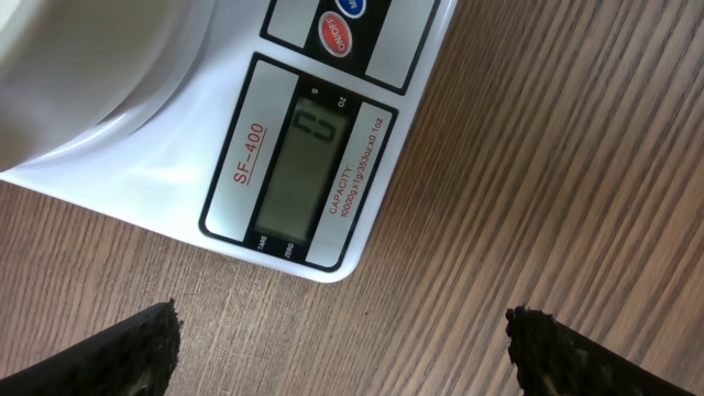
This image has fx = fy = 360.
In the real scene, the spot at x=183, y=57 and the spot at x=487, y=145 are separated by 0.122m, point to point.
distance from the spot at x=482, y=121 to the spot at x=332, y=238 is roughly 0.080m
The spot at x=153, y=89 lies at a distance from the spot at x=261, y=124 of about 0.036m.
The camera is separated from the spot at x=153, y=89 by 0.116m.
